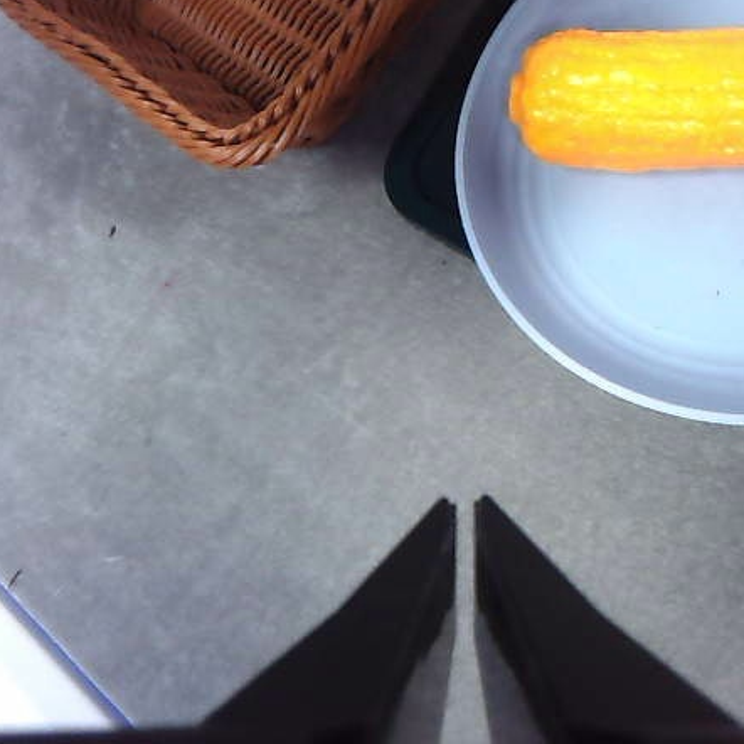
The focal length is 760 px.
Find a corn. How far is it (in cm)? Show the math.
Pixel: (733, 96)
Edges: (732, 29), (732, 167)
Span in the image = 167 − 29 = 138 px
Real span ≈ 4.5 cm
Distance from the camera = focal length × real span ÷ span in the image = 760 × 4.5 ÷ 138 = 24.8 cm
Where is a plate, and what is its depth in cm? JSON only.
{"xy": [717, 332], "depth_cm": 26.7}
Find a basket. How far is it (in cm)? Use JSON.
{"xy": [231, 37], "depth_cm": 35.5}
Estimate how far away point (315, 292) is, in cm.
32.1
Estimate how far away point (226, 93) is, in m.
0.339
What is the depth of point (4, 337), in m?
0.365
